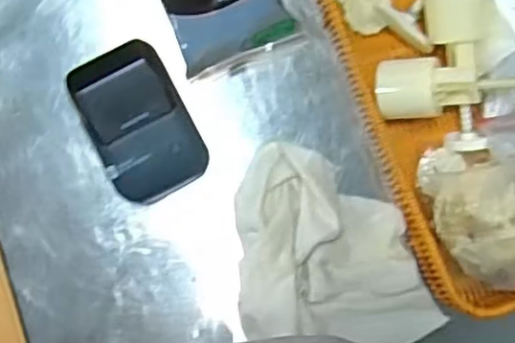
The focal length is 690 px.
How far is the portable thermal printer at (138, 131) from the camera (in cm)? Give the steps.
Edges: (103, 54), (172, 192)
Real span ≈ 13.4 cm
Span in the image = √((172 - 103)² + (192 - 54)²) = 154 px
Depth = focal length × real span / span in the image = 690 × 13.4 / 154 = 60.0 cm
